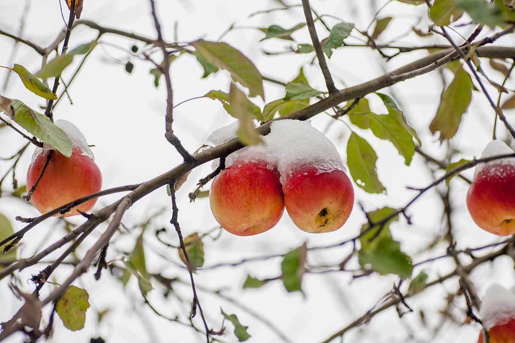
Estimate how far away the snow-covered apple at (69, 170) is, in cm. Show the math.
Endpoints: (63, 120), (64, 216)
Real size ≈ 8.5 cm
Size in the image = √((64 − 63)² + (216 − 120)²) = 96 px
Focal length ≈ 1790 px
Distance from the camera = focal length × real size ÷ size in the image = 1790 × 8.5 ÷ 96 = 158.5 cm
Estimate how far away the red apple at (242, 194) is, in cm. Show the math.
Endpoints: (209, 201), (284, 201)
Real size ≈ 6.4 cm
Size in the image = 284 − 209 = 75 px
Distance from the camera = focal length × real size ÷ size in the image = 1790 × 6.4 ÷ 75 = 152.7 cm
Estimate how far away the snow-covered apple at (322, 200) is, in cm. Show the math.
Endpoints: (284, 200), (354, 200)
Real size ≈ 5.9 cm
Size in the image = 354 − 284 = 70 px
Distance from the camera = focal length × real size ÷ size in the image = 1790 × 5.9 ÷ 70 = 150.9 cm
